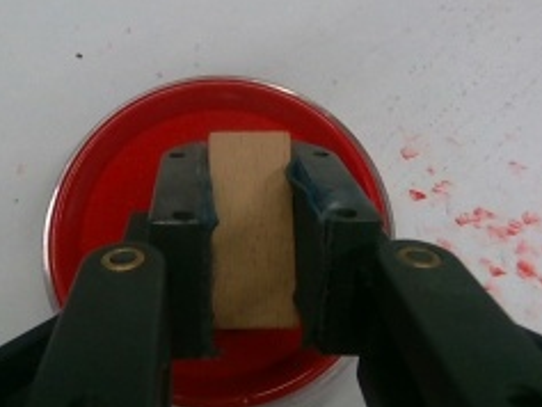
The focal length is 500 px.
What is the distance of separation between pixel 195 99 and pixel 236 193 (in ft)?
0.105

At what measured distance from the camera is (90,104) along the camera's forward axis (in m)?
0.134

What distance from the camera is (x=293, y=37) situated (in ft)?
0.467

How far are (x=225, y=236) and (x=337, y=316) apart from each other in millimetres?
28

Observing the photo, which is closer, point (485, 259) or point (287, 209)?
point (287, 209)

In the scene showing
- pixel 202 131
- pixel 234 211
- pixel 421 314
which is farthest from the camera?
pixel 202 131

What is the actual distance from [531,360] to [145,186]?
0.087 m

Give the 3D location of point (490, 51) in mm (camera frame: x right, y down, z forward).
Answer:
(60, -42, 144)

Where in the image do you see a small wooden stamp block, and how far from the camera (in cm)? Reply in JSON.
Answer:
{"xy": [252, 222], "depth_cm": 10.1}

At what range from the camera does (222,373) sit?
0.351 feet

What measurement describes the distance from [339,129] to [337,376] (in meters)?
0.058

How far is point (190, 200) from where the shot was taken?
0.287 feet

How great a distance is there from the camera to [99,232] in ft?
0.376

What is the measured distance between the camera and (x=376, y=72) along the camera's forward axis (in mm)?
141

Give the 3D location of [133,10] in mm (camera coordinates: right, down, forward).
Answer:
(-40, -56, 142)

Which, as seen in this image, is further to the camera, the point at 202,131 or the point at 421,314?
the point at 202,131

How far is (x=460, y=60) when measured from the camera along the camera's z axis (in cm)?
14.3

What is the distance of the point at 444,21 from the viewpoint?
146 mm
